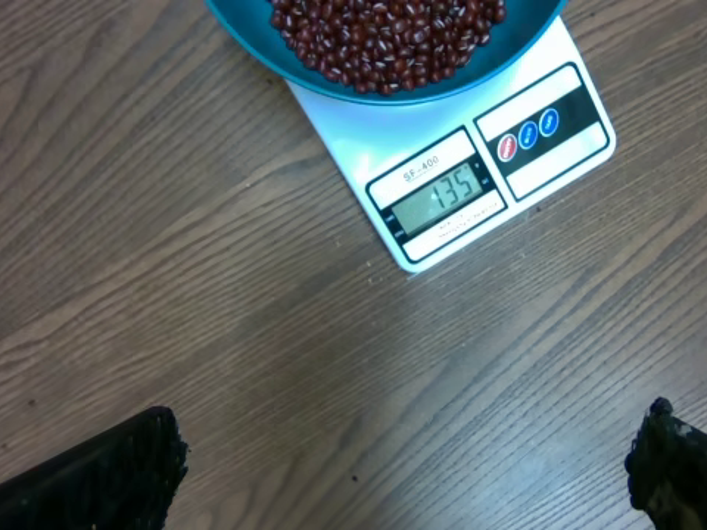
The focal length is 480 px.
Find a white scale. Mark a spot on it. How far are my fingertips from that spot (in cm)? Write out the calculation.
Where the fingertips would meet: at (412, 435), depth ≈ 9.5 cm
White scale: at (452, 161), depth ≈ 28.0 cm
Forward = object depth - fingertip depth = 28.0 - 9.5 = 18.5 cm
Right of the fingertips ≈ 2.2 cm
Down from the fingertips ≈ -9.5 cm
Distance = √(forward² + right² + down²) = √(18.5² + 2.2² + (-9.5)²) = 20.9 cm
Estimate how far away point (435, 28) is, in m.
0.24
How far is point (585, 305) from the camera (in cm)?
31.5
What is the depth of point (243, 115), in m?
0.29
